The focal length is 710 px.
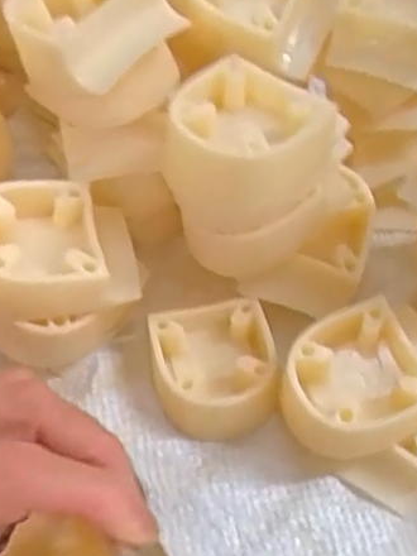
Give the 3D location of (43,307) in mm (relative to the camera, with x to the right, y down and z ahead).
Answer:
(-58, 10, 247)

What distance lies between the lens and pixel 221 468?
10.24 inches

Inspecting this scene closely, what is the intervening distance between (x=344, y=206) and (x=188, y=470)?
117 mm

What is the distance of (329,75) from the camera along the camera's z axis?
0.287 m

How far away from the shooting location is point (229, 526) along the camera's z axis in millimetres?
247

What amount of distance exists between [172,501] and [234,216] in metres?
0.104

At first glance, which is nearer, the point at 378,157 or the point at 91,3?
the point at 91,3

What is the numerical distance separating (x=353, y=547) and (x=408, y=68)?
178 millimetres

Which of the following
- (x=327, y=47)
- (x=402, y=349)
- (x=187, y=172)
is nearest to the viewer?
(x=187, y=172)

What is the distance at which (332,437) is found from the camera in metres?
0.242

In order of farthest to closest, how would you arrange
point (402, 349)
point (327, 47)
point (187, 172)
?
point (327, 47), point (402, 349), point (187, 172)

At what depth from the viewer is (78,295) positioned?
0.811ft

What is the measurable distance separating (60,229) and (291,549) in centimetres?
14.3

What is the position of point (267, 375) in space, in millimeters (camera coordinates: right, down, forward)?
(22, 36, 259)

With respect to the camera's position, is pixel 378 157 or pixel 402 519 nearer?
pixel 402 519

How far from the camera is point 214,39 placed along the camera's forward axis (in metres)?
0.271

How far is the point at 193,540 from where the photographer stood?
0.803ft

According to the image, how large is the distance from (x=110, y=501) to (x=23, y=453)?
2.5cm

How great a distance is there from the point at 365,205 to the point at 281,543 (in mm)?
138

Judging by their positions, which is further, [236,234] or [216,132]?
[236,234]

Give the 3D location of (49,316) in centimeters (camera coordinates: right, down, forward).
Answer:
(-5.6, 1.4, 25.2)

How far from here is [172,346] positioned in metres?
0.279

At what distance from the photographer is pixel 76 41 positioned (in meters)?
0.241
